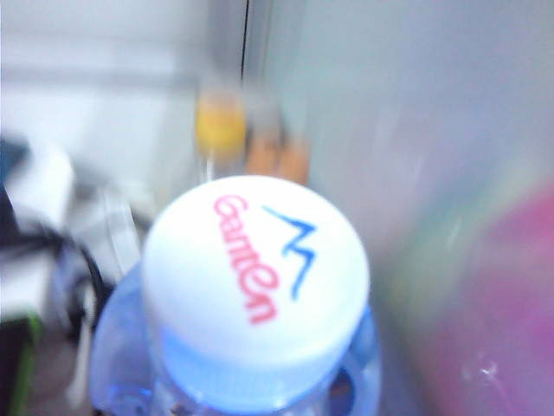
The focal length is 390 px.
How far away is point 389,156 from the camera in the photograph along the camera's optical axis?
197 millimetres

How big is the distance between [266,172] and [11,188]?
0.29m

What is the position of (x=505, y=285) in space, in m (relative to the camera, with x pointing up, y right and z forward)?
(-0.026, 0.075, 0.133)

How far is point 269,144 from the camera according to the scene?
0.669 feet

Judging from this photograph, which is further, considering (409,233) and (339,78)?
(339,78)

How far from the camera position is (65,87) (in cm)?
41.1

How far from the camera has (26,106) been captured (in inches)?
16.21

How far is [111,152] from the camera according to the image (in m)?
0.46

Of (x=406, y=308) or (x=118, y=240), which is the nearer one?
(x=406, y=308)

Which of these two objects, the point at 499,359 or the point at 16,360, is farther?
the point at 16,360

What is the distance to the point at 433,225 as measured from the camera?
0.17 meters

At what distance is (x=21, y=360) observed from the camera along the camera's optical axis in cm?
25.6

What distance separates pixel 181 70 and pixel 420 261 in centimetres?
35.3

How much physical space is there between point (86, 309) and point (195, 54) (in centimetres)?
28.5

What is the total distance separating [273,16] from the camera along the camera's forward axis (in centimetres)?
36.9

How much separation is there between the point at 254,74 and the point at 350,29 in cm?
20.0

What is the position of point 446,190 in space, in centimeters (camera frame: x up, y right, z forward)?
(0.7, 6.6, 15.9)

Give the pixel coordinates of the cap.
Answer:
[252, 277]
